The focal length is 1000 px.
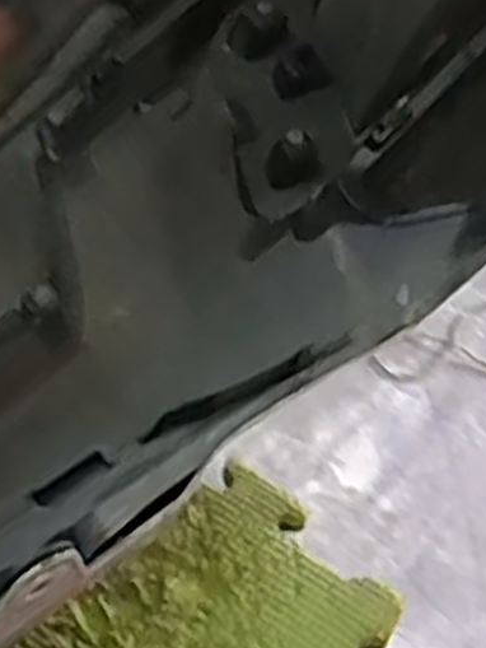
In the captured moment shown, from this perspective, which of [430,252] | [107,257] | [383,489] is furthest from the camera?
[383,489]

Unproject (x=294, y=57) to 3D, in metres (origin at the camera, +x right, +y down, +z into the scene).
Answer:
(0.027, -0.141, 0.517)

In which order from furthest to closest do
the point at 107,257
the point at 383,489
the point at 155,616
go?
1. the point at 383,489
2. the point at 107,257
3. the point at 155,616

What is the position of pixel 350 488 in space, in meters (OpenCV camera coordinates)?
(0.187, 0.280, 1.778)

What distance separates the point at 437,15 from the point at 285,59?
86 mm

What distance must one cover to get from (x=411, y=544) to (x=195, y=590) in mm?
1290

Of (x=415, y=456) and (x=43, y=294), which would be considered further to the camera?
(x=415, y=456)

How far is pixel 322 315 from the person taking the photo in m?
0.445

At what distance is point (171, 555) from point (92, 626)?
0.047 m

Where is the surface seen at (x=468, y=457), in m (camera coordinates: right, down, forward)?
(0.409, 0.238, 1.840)

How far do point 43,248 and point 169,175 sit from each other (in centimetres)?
8.2

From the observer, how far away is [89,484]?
45.0cm

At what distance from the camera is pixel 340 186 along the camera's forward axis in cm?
47.5

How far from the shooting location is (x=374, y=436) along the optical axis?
1.862m

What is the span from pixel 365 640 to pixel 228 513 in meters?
0.085

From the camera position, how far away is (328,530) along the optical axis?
5.664 ft

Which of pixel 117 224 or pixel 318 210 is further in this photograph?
pixel 117 224

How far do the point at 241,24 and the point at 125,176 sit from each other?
112 mm

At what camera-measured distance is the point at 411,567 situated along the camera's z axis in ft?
5.493

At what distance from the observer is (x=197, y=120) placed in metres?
0.569

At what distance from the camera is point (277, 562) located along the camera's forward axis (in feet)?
1.577

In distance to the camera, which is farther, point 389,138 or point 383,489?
point 383,489

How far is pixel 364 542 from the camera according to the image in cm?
170.1
